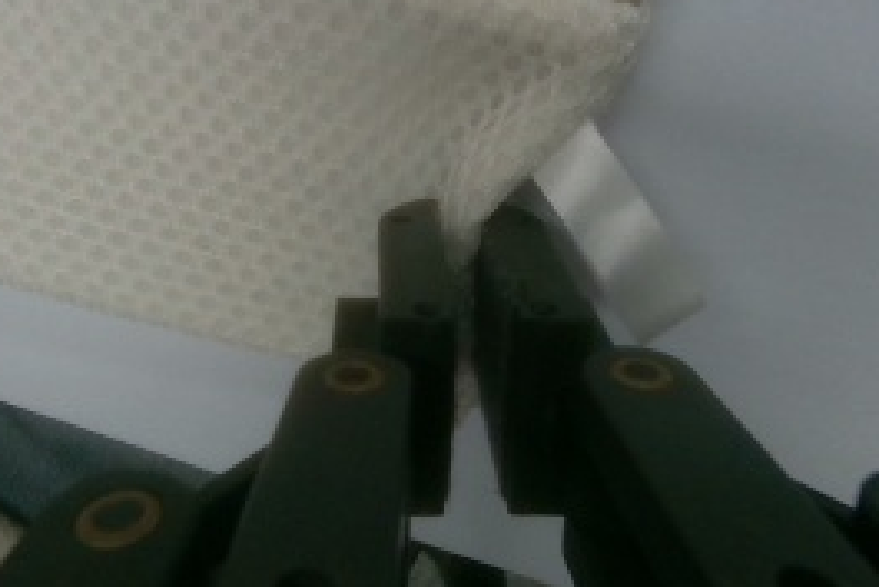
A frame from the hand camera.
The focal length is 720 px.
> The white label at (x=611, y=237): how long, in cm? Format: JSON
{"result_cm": 2.7}
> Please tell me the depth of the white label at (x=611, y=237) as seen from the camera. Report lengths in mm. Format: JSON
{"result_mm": 91}
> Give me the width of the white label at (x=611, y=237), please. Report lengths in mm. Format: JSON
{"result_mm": 10}
